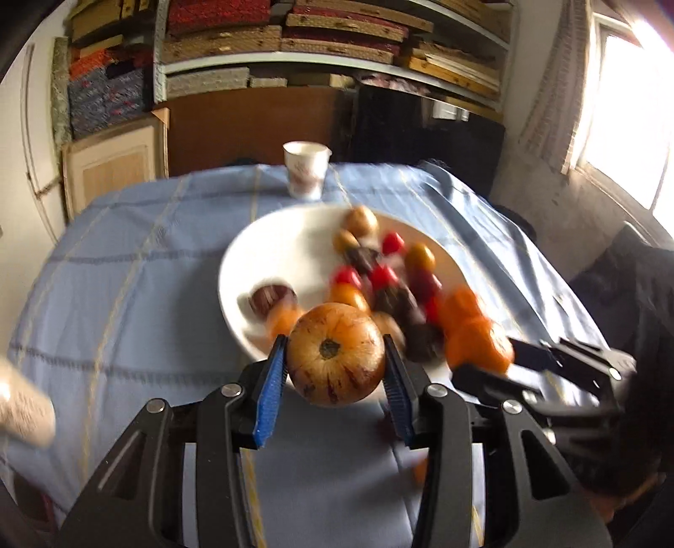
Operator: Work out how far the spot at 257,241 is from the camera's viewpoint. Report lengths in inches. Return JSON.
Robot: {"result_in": 10.9}
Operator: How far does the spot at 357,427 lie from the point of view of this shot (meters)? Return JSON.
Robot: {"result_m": 0.175}
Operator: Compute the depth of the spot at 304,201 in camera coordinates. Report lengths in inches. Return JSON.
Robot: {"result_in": 16.4}
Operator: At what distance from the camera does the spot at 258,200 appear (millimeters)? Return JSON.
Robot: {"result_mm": 403}
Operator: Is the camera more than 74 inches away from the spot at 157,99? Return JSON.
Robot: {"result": false}
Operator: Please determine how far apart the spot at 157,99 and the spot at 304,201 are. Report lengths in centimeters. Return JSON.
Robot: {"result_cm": 109.3}
